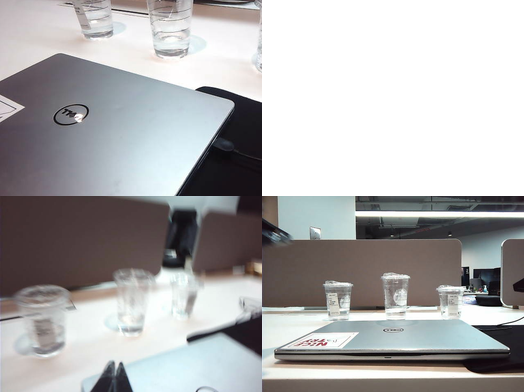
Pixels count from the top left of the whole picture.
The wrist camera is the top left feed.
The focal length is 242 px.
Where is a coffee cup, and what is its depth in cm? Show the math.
Location: (170, 21)
Edges: (150, 23), (190, 23)
Size in pixels = 190 - 150 = 40 px
Physical size ≈ 6.8 cm
Depth = focal length × physical size / size in pixels = 242 × 6.8 / 40 = 41.1 cm
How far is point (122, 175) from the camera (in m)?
0.219
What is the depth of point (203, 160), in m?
0.247
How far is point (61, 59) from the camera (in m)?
0.415
